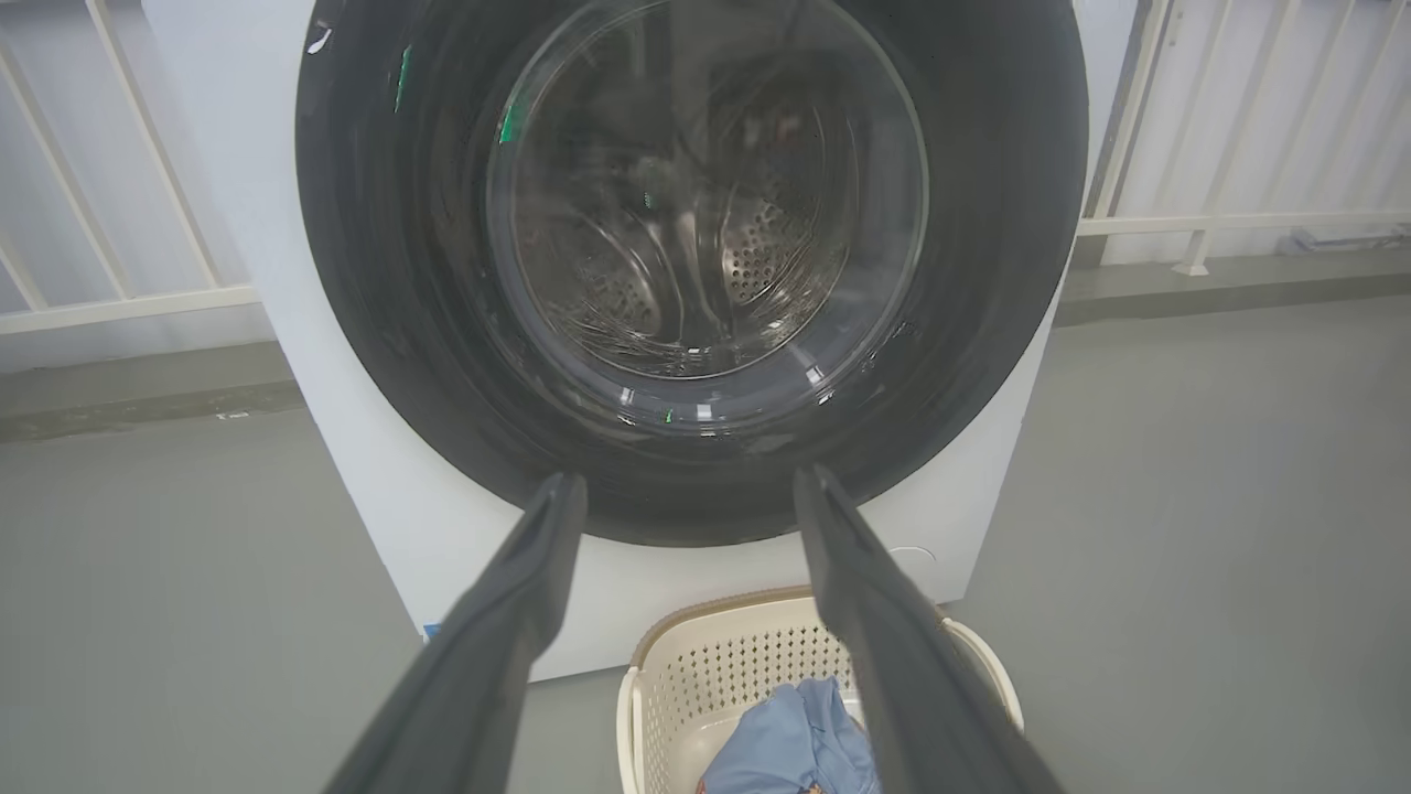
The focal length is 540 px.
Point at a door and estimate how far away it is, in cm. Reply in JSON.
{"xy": [992, 331], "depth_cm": 37.6}
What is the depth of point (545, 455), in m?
0.379
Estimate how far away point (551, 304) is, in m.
0.380
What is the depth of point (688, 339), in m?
0.436
